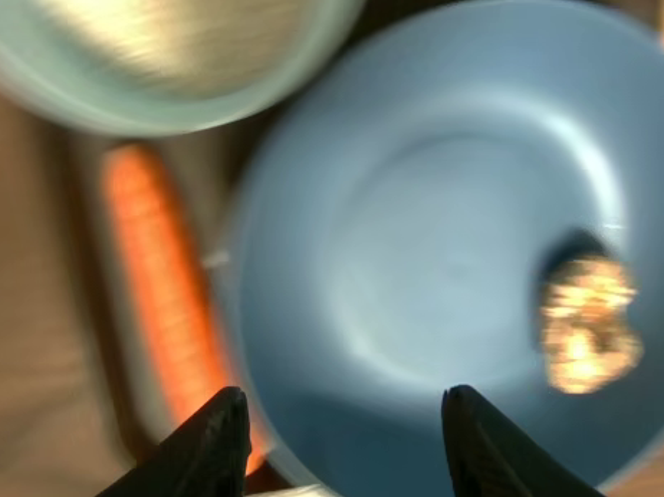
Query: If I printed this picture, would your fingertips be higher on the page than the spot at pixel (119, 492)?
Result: Yes.
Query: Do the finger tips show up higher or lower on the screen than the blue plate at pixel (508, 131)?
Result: In the image, the finger tips appear lower than the blue plate at pixel (508, 131).
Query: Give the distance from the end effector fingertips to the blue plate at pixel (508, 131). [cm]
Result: The distance from the fingertips to the blue plate at pixel (508, 131) is 15.2cm.
